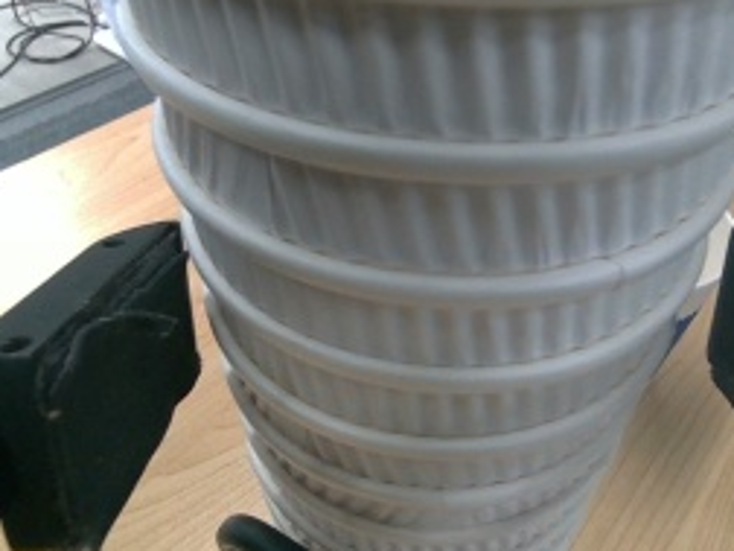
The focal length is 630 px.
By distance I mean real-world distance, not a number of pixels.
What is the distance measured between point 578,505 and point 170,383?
64 millimetres

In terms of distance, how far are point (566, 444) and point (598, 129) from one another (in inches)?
1.79

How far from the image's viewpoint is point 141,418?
0.275ft

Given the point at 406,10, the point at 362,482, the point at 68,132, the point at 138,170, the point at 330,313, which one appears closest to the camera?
the point at 406,10

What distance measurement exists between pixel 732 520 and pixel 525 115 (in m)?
0.268

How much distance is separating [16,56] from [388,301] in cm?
213.8

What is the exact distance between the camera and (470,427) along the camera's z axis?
0.072 metres

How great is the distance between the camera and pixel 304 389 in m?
0.075

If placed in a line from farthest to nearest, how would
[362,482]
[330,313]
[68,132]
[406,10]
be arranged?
[68,132] → [362,482] → [330,313] → [406,10]

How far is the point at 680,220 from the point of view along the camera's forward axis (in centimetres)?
5.8

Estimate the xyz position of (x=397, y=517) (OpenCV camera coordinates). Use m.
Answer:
(0.005, 0.034, 0.089)

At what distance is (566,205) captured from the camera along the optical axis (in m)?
0.052

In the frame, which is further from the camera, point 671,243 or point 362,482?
point 362,482

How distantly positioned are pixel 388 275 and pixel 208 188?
0.020 m

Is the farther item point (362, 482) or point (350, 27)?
point (362, 482)

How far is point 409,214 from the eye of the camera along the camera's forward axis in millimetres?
53

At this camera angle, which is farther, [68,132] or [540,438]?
[68,132]

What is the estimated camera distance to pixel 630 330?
6.7 cm

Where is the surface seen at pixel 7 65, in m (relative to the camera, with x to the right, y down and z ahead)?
(-0.995, -0.584, 1.817)

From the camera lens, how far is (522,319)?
0.200ft

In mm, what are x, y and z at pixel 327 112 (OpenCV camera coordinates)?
(-3, -13, 49)

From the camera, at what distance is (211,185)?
0.063 metres

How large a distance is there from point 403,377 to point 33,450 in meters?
0.040
